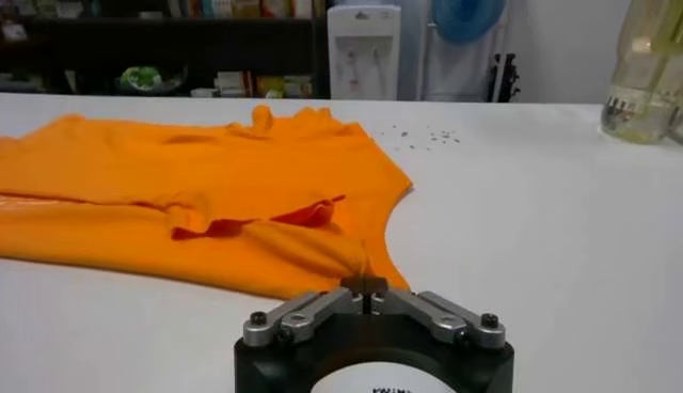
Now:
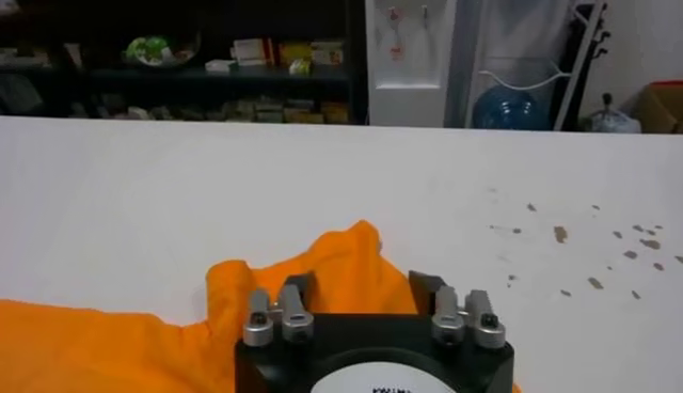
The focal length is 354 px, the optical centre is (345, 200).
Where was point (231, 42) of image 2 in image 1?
[215, 73]
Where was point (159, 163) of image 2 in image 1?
[178, 114]
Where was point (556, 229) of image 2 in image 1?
[403, 133]
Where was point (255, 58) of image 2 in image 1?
[236, 87]
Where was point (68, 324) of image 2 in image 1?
[141, 162]
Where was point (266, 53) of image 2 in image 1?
[245, 84]
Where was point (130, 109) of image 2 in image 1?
hidden
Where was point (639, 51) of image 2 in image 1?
[545, 93]
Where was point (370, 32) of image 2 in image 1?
[332, 67]
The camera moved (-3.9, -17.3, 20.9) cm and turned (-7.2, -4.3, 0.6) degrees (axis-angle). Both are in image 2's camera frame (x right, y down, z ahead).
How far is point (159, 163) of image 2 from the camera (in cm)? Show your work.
Same point in image 1: (178, 114)
Lens distortion: small
With the camera's turn undone = (178, 114) rotated by (7.2, 4.3, -0.6) degrees = (203, 70)
Parallax in y = 70 - 163 = -93 px
Pixels from centre = 70 - 200 = -130 px
Depth = (focal length * move down - pixels from centre * move ahead) / parallax = (354 * (-17.3) - (-130) * 20.9) / (-93) = (-6124.2 - (-2717)) / (-93) = -3407.2 / (-93) = 36.6 cm
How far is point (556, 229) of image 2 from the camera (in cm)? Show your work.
Same point in image 1: (403, 133)
Lens distortion: small
With the camera's turn undone = (403, 133) rotated by (7.2, 4.3, -0.6) degrees = (432, 83)
Parallax in y = 83 - 229 = -146 px
Pixels from centre = 83 - 200 = -117 px
Depth = (focal length * move down - pixels from centre * move ahead) / parallax = (354 * (-17.3) - (-117) * 20.9) / (-146) = (-6124.2 - (-2445.3)) / (-146) = -3678.9 / (-146) = 25.2 cm
